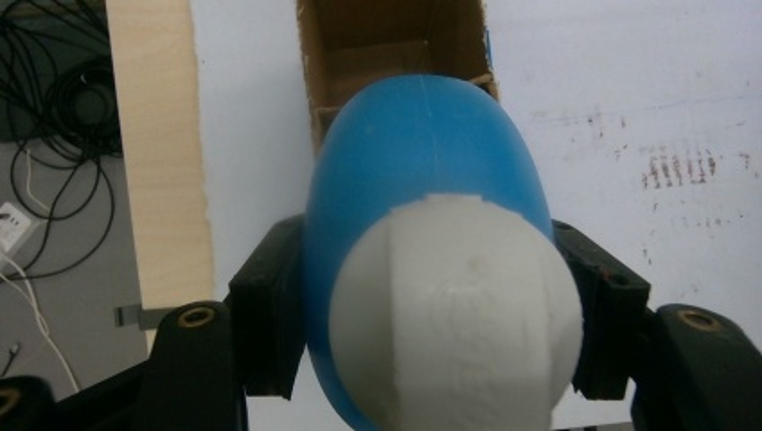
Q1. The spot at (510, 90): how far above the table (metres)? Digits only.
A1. 0.000

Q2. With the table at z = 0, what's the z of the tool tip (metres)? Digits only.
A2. 0.260

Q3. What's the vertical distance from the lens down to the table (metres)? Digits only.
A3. 0.373

